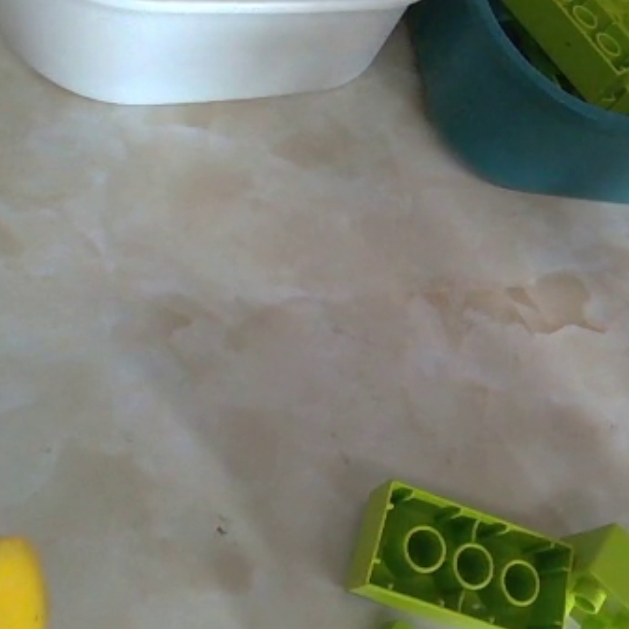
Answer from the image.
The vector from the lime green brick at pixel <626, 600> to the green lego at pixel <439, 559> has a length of 6cm.
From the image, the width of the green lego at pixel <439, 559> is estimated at 3cm.
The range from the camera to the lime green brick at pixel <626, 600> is 22cm.
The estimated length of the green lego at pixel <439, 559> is 6cm.
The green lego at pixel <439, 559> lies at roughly 21cm from the camera.
